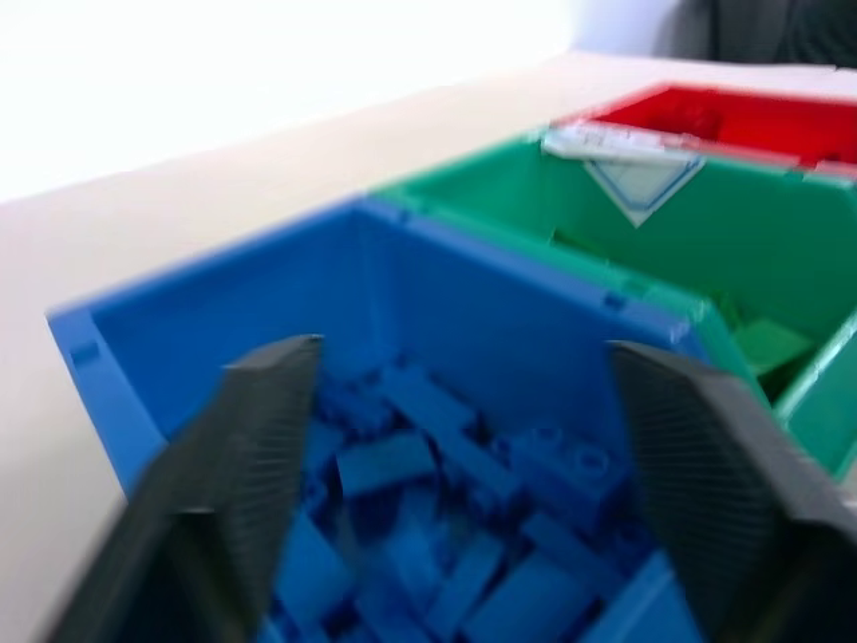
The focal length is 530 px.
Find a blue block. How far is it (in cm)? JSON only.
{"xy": [480, 561], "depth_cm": 16.1}
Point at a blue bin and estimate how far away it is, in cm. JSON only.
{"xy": [397, 287], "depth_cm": 22.5}
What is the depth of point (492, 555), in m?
0.162
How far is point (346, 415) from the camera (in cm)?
21.5
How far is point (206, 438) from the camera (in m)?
0.065
